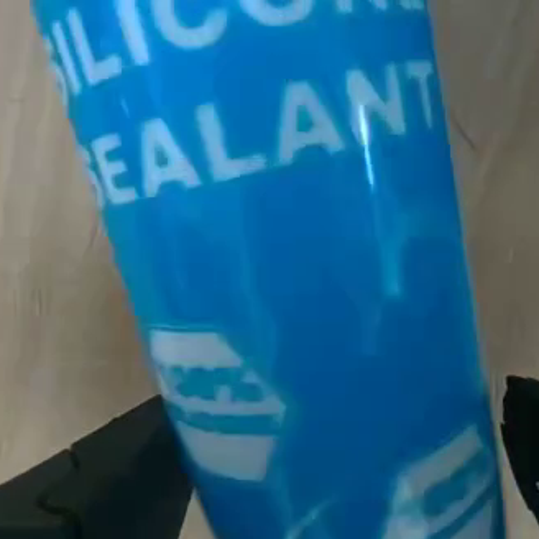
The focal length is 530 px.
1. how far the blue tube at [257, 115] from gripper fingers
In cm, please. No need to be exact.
7 centimetres
